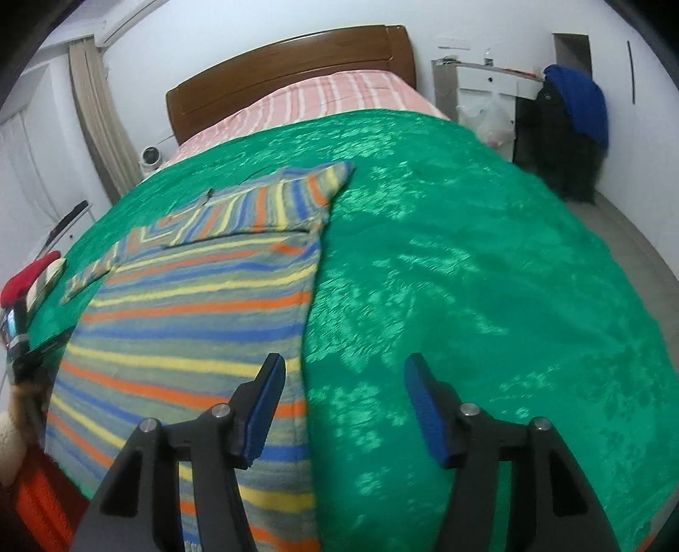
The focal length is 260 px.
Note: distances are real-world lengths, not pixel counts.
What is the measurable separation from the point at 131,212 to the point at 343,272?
28.68 inches

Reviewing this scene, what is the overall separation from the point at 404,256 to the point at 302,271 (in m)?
0.086

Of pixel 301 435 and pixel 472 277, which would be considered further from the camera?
pixel 472 277

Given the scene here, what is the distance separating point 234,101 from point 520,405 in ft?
6.724

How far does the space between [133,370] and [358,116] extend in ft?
2.987

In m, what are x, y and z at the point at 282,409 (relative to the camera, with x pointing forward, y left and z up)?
(0.138, 0.035, -0.067)

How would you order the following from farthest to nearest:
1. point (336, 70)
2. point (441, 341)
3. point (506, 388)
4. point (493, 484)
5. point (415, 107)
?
point (336, 70)
point (415, 107)
point (441, 341)
point (506, 388)
point (493, 484)

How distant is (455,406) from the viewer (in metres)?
0.078

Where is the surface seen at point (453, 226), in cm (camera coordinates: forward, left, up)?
(22.6, -10.3, 6.2)

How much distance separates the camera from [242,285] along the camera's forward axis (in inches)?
8.69

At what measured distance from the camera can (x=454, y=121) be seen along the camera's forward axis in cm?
122.3

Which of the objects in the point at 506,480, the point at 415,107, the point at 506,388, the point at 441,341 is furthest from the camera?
the point at 415,107

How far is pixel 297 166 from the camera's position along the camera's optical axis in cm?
43.7

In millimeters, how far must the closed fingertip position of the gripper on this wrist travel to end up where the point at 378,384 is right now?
27

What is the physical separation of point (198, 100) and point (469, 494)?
7.262 ft

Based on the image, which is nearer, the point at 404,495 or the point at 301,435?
the point at 404,495

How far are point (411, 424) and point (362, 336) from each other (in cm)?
6.6

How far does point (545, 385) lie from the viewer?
0.118 meters

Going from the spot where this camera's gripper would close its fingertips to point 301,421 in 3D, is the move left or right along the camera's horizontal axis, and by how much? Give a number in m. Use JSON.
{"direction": "left", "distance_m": 0.025}

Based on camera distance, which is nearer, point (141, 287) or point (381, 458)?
point (381, 458)

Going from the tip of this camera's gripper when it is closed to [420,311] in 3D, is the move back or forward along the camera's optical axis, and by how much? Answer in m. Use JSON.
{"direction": "forward", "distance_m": 0.044}

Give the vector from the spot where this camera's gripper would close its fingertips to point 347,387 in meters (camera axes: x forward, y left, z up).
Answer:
(0.014, -0.001, -0.017)

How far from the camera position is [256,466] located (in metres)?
0.114

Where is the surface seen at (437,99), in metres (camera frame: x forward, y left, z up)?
(1.366, -0.643, 1.342)

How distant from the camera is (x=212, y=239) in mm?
302

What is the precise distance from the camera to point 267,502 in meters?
0.098

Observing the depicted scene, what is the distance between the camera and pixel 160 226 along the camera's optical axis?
0.402 meters
